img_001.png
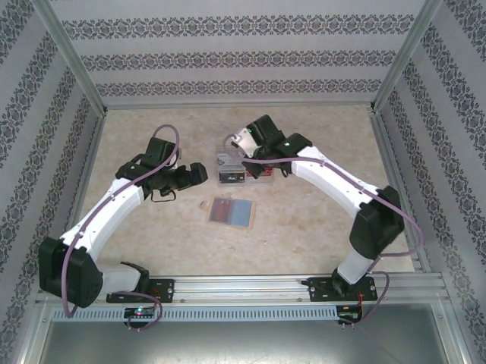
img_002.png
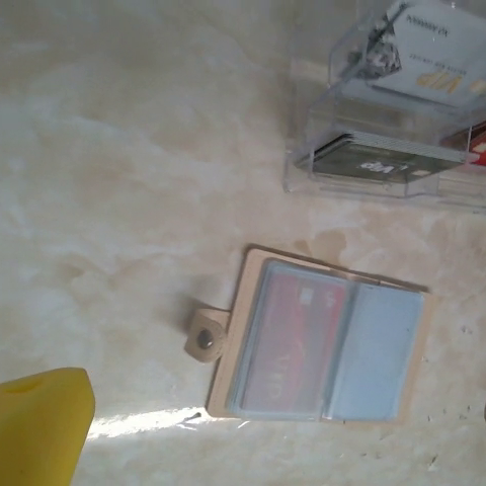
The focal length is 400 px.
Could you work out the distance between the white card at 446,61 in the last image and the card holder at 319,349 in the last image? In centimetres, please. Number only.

18.1

